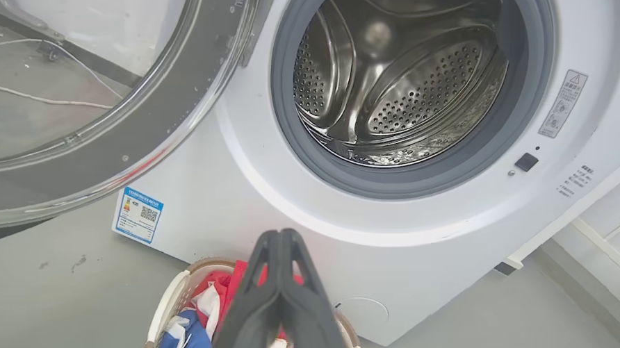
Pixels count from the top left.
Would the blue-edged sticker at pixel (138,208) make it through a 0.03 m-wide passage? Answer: No
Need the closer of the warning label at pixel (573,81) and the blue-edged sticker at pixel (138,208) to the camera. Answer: warning label
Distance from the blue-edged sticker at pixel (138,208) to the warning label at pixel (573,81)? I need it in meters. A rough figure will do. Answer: 0.65
